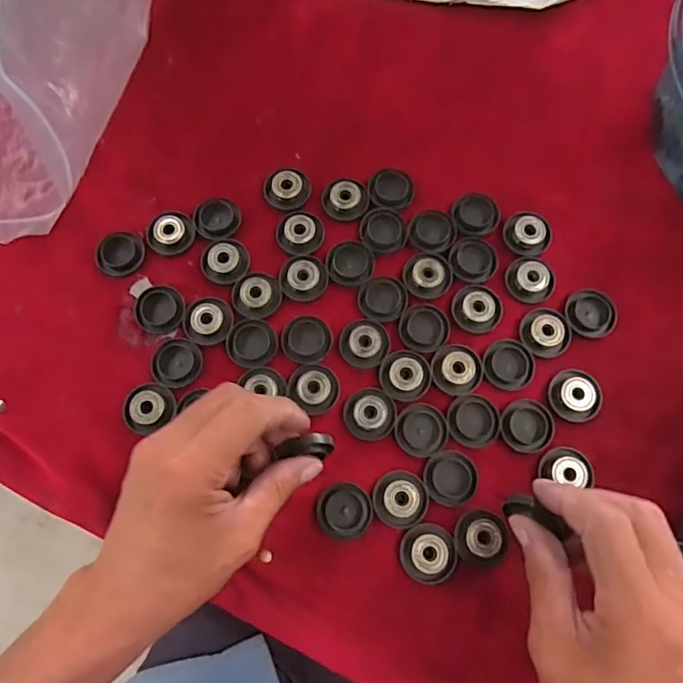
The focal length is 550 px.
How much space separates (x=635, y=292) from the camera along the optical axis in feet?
1.246

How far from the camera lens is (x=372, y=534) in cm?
33.4

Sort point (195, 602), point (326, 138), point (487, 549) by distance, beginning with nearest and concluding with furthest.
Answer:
1. point (195, 602)
2. point (487, 549)
3. point (326, 138)

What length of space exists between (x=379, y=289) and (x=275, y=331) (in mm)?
76

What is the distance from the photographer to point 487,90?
41.4 centimetres

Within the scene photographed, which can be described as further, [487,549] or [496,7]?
[496,7]

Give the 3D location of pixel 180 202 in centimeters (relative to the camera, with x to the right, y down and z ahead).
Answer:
(-11.8, -10.2, 40.3)

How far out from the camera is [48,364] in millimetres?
367

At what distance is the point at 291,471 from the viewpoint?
0.992 feet

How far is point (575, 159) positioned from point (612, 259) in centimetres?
8.1

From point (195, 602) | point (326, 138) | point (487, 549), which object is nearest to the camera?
point (195, 602)

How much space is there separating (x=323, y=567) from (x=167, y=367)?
0.528 ft

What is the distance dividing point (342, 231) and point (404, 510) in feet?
0.633

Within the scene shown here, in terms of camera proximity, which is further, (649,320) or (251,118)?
(251,118)

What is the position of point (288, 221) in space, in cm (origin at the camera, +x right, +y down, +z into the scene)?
(-3.7, -8.3, 37.9)

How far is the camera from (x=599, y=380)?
361 millimetres

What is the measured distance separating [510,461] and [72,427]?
0.916 feet

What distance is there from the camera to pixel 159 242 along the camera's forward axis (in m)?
0.381

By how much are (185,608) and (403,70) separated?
0.393 m

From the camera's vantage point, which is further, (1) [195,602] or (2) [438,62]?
(2) [438,62]

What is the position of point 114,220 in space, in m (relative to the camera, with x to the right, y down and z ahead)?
(-0.161, -0.086, 0.390)

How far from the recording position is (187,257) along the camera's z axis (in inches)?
15.16

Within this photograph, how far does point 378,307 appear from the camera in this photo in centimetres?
37.0
